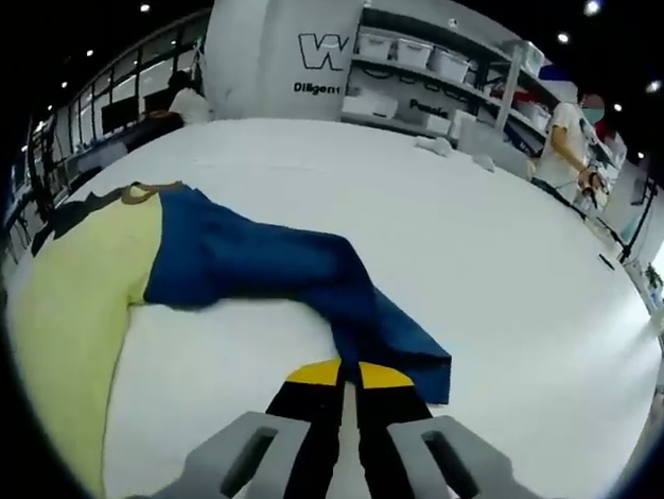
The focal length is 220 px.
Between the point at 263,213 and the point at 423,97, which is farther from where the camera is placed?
the point at 423,97

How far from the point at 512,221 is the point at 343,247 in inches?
15.29

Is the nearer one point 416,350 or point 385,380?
point 385,380

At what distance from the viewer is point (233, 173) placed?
1.047 ft

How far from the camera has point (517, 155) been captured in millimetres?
833

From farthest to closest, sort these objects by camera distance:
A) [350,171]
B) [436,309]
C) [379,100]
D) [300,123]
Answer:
1. [379,100]
2. [300,123]
3. [350,171]
4. [436,309]

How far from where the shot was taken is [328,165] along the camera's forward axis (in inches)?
14.81

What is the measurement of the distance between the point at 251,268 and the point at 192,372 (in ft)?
0.27

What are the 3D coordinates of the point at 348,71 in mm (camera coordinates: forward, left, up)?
(1390, -105, 1442)

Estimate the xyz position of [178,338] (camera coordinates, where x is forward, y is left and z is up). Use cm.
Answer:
(11.7, 10.5, -5.8)

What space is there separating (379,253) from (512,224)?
31.7 cm

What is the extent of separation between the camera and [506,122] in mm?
1828

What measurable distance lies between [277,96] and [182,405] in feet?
8.89

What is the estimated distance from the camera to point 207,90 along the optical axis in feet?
5.34

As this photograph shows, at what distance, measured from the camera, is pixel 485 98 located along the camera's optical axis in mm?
1324

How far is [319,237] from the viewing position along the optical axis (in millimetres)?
158

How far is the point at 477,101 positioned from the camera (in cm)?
174.6

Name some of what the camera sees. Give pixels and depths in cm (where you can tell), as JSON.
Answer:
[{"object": "person", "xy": [561, 136]}, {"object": "blue sleeve", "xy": [280, 275], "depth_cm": 15.0}]
